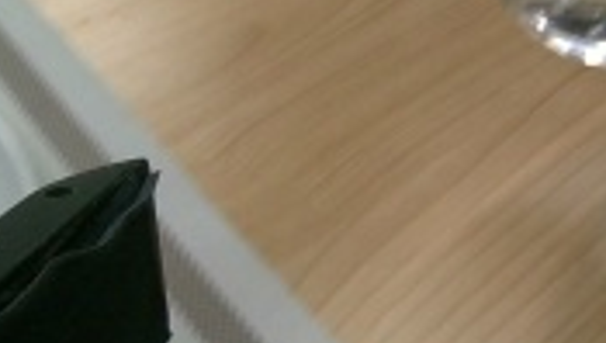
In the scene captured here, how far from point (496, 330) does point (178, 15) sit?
6.91 inches

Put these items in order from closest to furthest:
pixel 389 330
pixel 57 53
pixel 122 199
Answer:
pixel 122 199 < pixel 389 330 < pixel 57 53

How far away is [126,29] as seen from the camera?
29.8 cm

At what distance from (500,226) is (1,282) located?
17.4 cm

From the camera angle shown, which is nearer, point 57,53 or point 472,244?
point 472,244

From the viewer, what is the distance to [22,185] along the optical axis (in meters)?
0.22

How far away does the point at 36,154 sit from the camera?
0.26 m

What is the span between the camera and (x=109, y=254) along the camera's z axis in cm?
7.8

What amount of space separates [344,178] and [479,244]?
4.8 cm

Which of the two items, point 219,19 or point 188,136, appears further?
point 219,19

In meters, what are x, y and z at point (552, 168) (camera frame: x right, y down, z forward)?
(0.080, -0.001, 0.233)

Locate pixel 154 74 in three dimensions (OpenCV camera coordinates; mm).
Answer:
(-50, -34, 279)

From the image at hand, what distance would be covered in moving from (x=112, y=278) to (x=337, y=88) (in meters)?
0.19

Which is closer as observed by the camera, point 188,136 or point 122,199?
point 122,199

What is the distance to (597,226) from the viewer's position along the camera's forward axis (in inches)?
8.51

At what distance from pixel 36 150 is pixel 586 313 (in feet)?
0.58

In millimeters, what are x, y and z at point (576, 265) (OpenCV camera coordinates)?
(79, 27, 208)

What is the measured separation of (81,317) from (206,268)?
0.489ft

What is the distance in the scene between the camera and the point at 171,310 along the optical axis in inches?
8.46

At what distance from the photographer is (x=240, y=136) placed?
0.26m

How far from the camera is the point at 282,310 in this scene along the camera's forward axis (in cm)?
21.1

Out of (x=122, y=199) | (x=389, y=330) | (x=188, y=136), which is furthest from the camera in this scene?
(x=188, y=136)

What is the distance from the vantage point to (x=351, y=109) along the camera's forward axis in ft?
0.85
